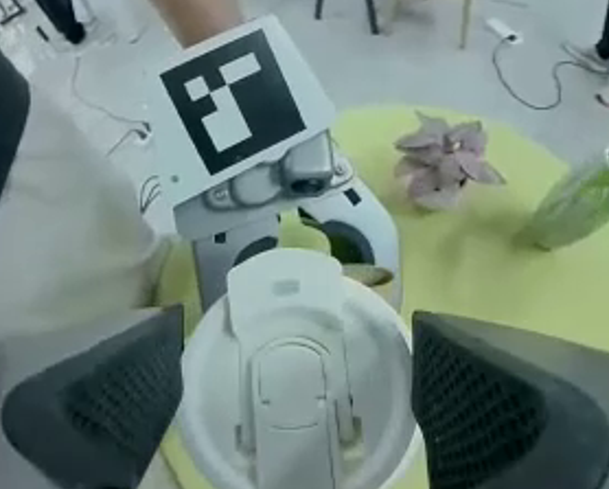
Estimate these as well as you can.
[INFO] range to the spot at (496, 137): 34.7 cm
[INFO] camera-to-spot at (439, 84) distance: 122.9 cm
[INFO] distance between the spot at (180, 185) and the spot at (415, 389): 12.3 cm
